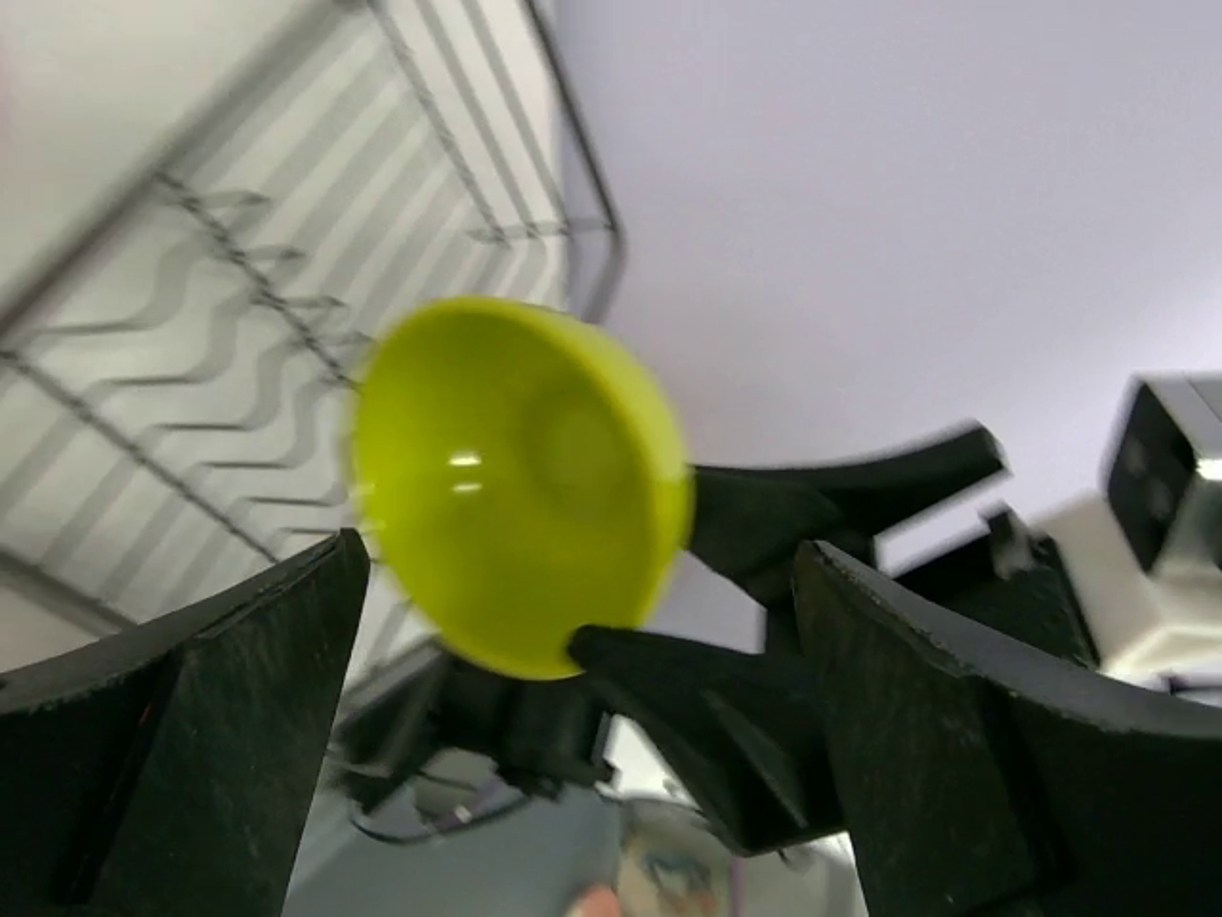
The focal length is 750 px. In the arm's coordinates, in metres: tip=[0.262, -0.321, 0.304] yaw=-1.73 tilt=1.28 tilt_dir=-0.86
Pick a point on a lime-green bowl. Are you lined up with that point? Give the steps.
Lime-green bowl: pixel (524, 478)
Spot straight below the gripper: left of the image
Gap right in the image: about 0.089 m
Gap up in the image: about 0.006 m
Image right, in the arm's axes = (cos(yaw), sin(yaw)) = (cos(-1.73), sin(-1.73)) = (-0.159, -0.987)
Image up, in the arm's axes = (-sin(yaw), cos(yaw)) = (0.987, -0.159)
Move = gap right * image right + gap up * image up = 0.089 * (-0.159, -0.987) + 0.006 * (0.987, -0.159) = (-0.008, -0.089) m
New position = tip + move = (0.262, -0.321) + (-0.008, -0.089) = (0.254, -0.410) m
Distance to move = sqrt((-0.008)^2 + (-0.089)^2) = 0.089 m
Lined up (within 0.02 m)? 0.089 >= 0.02, so no
